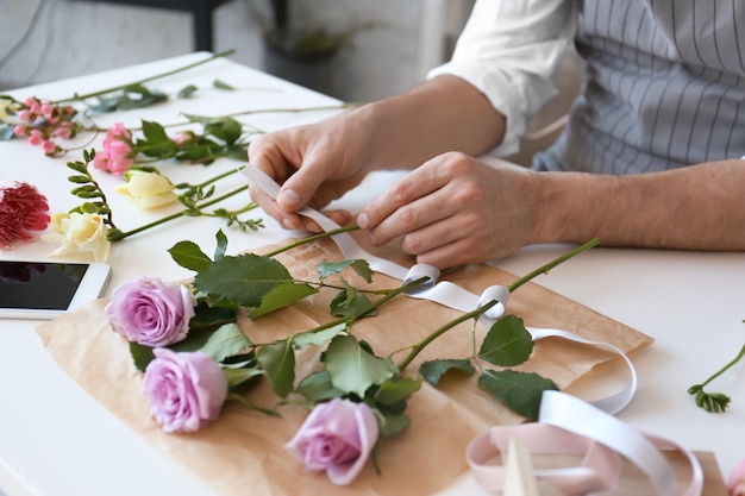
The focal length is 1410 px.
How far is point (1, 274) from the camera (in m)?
1.342
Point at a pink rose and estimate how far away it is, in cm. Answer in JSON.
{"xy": [336, 439], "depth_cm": 107.5}
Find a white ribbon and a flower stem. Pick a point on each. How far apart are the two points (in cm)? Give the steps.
White ribbon: pixel (445, 289), depth ≈ 132.4 cm
Flower stem: pixel (489, 305), depth ≈ 127.7 cm
Gap across the image ≈ 4.0 cm
Depth gap = 132.4 - 127.7 = 4.7 cm
Straight-line distance = √(gap across the image² + depth gap²) = √(4.0² + 4.7²) = 6.2 cm
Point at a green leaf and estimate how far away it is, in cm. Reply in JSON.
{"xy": [242, 278], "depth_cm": 125.2}
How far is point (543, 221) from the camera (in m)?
1.444
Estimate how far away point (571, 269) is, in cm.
143.1
